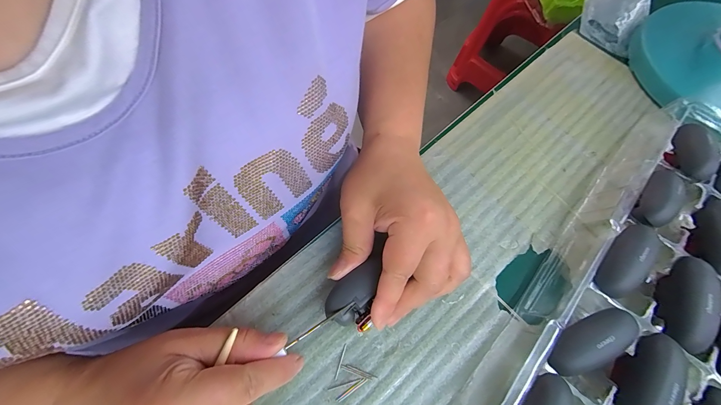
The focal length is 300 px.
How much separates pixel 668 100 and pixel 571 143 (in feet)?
0.382

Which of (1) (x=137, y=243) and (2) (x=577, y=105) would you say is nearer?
(1) (x=137, y=243)

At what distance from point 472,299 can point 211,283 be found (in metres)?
0.200

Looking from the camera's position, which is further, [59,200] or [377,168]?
[377,168]

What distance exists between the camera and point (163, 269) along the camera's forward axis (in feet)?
0.558

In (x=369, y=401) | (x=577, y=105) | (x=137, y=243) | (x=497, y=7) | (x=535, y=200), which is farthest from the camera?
(x=497, y=7)

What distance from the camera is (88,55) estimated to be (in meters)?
0.117

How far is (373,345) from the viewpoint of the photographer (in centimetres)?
23.3

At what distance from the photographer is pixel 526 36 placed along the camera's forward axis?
4.049 ft

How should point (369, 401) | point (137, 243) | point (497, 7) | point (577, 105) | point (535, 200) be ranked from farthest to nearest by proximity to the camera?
point (497, 7)
point (577, 105)
point (535, 200)
point (369, 401)
point (137, 243)

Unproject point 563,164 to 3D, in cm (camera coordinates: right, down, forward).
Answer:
(20.0, -3.8, 30.1)

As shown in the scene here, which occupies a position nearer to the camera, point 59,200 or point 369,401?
point 59,200

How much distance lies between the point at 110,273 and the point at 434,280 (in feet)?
0.607

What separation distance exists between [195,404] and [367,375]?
4.51 inches

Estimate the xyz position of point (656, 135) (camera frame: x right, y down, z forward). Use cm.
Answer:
(29.6, -6.7, 30.5)

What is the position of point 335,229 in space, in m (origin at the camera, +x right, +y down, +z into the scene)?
(-0.022, 0.024, 0.271)

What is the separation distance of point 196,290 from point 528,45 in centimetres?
147.9

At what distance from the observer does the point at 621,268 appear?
0.225 m

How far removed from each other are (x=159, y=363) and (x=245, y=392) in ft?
0.169

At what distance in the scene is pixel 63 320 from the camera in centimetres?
14.8

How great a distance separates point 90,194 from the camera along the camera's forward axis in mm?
137

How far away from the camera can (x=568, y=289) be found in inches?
9.96

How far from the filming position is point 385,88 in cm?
25.2
